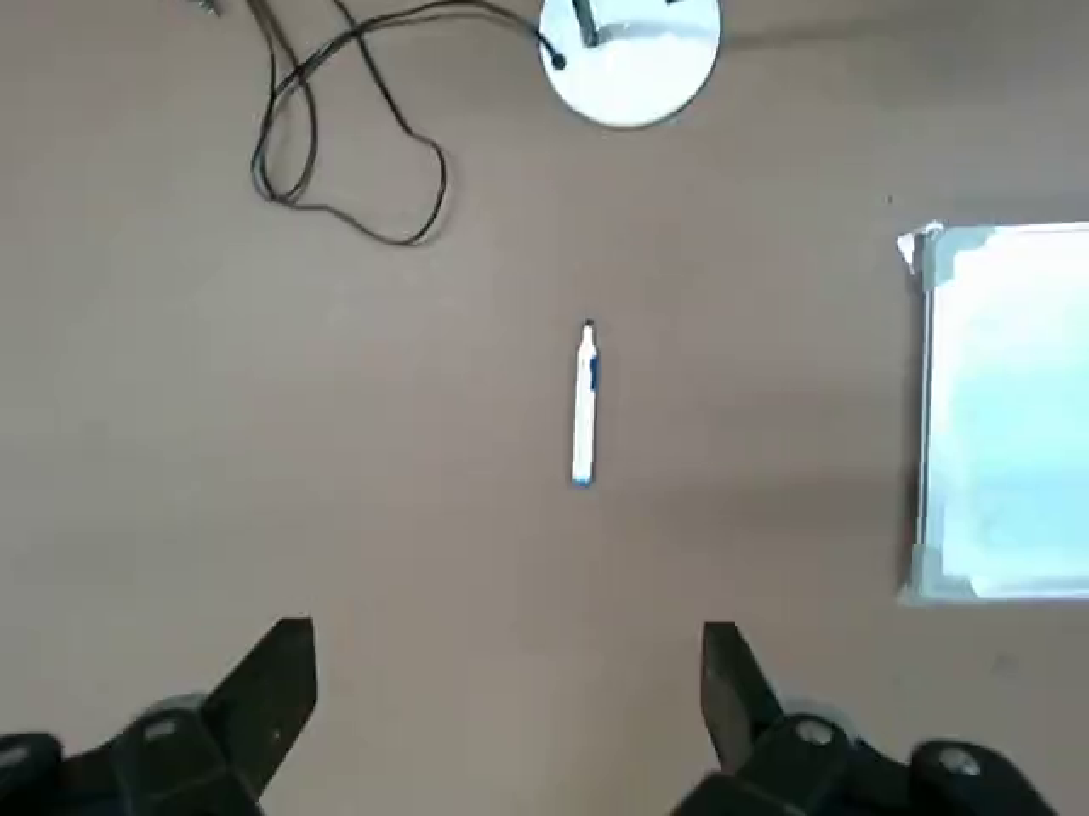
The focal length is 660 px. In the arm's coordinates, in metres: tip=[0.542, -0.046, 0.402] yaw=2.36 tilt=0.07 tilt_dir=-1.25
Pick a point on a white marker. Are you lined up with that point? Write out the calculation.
White marker: pixel (587, 352)
Spot straight below the gripper: (574, 433)
Error right in the picture ≈ 0.012 m
Error up in the picture ≈ 0.066 m
Picture right, in the arm's axes = (cos(yaw), sin(yaw)) = (cos(2.36), sin(2.36)) = (-0.710, 0.704)
Picture up, in the arm's axes = (-sin(yaw), cos(yaw)) = (-0.704, -0.710)
Move = error right × picture right + error up × picture up = 0.012 × (-0.710, 0.704) + 0.066 × (-0.704, -0.710) = (-0.055, -0.038) m
Goal = tip + move = (0.542, -0.046) + (-0.055, -0.038) = (0.487, -0.084) m
Distance to move = √((-0.055)² + (-0.038)²) = 0.067 m
Lined up (within 0.02 m)? 0.067 ≥ 0.02, so no
